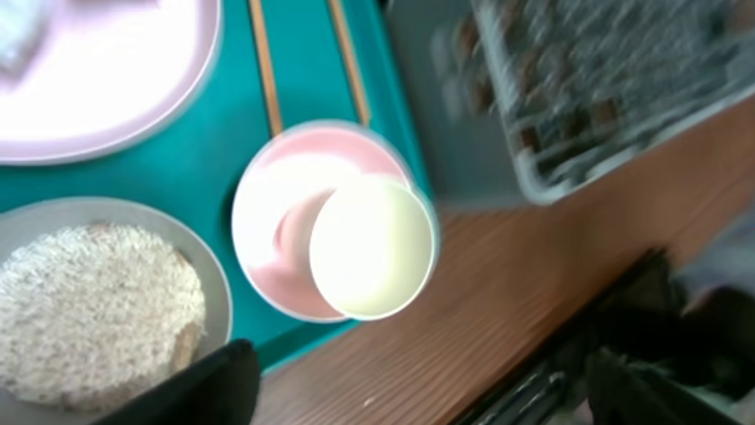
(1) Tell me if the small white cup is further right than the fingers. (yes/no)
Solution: no
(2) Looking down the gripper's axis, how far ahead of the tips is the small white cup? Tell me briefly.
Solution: About 19.8 cm, forward only.
